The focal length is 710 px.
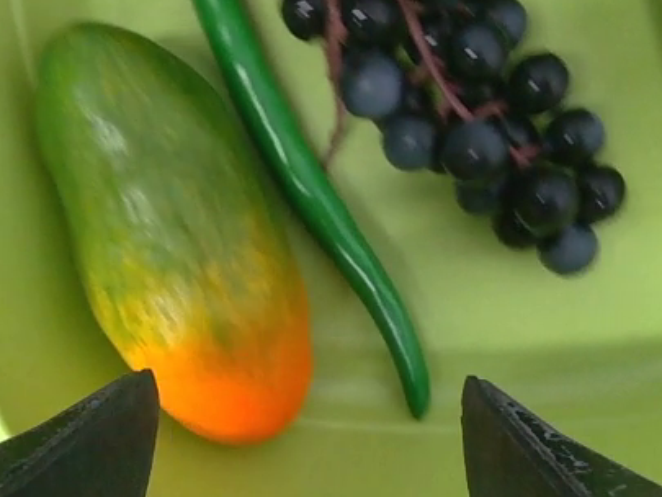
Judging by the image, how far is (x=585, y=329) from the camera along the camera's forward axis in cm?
23.7

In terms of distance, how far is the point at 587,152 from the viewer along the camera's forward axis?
0.679 feet

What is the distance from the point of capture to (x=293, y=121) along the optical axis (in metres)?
0.216

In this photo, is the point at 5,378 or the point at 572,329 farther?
the point at 572,329

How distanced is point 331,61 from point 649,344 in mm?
143

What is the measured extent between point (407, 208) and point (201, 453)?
0.100 metres

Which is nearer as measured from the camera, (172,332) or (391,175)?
(172,332)

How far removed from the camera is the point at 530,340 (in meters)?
0.237

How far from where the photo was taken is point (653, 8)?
8.71 inches

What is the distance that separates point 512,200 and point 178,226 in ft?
0.311

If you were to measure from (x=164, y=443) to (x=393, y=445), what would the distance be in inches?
2.88

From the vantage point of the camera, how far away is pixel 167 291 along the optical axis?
0.172 metres

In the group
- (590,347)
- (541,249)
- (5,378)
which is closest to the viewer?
(5,378)

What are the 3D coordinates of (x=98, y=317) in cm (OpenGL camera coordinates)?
(-6.1, -1.8, -18.5)

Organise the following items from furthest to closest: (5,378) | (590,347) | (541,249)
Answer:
(590,347), (541,249), (5,378)

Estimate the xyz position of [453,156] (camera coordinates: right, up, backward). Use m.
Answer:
(0.033, 0.025, -0.195)

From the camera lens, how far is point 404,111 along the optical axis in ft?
0.649

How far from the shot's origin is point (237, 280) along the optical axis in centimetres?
17.6

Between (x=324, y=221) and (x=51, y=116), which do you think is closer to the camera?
(x=51, y=116)

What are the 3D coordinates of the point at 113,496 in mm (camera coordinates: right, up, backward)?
(-37, -42, -118)

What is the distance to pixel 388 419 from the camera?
0.234m

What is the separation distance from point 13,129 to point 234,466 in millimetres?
108

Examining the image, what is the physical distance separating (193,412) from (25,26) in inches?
4.41
